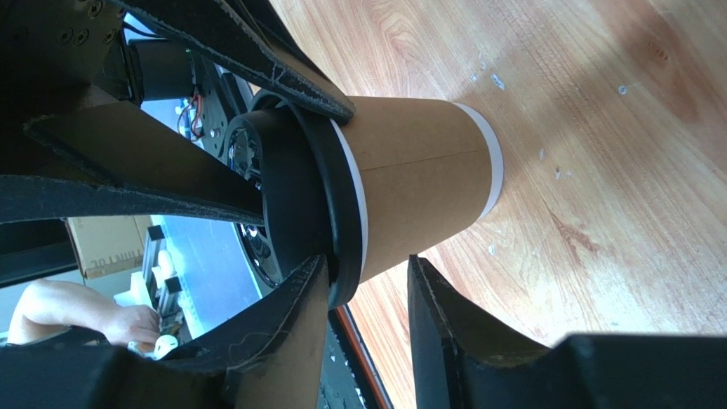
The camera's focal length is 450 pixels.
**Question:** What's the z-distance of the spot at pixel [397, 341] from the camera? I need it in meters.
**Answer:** ~0.306 m.

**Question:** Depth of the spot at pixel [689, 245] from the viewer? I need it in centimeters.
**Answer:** ~15.1 cm.

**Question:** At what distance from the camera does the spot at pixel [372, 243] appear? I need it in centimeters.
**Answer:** ~15.1 cm.

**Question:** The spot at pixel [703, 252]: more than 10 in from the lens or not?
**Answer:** Nope.

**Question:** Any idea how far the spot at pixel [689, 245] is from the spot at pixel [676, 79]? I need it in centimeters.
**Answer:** ~5.5 cm.

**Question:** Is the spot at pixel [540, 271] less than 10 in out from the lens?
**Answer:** Yep.

